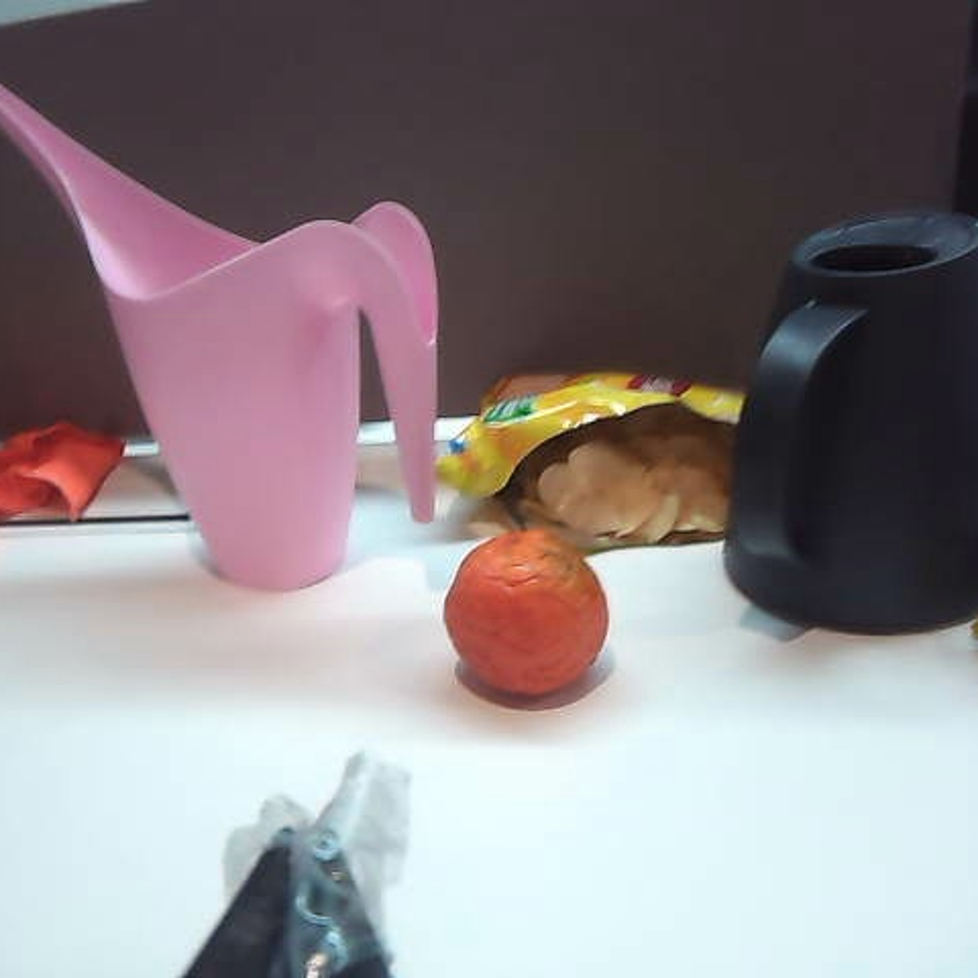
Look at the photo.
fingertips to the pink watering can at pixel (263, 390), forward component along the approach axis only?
Approx. 37.2 cm
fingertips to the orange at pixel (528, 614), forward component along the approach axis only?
Approx. 24.9 cm
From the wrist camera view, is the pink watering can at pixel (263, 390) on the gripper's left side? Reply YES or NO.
YES
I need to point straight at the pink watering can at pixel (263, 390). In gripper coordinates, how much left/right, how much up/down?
6.6 cm to the left, then 12.7 cm down
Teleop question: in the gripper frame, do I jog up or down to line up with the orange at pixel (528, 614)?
Down
